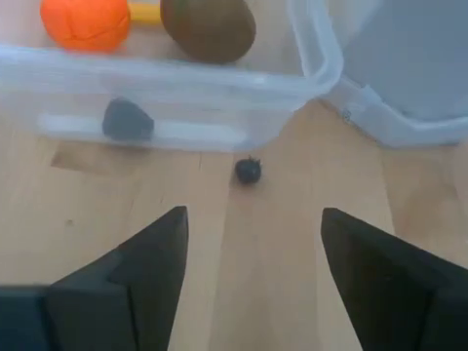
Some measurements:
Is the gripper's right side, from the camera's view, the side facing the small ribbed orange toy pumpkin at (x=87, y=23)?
no
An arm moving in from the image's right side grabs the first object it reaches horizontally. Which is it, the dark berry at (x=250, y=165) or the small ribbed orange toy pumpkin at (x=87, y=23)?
the dark berry
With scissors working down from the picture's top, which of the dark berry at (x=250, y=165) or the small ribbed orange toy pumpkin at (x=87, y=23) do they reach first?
the small ribbed orange toy pumpkin
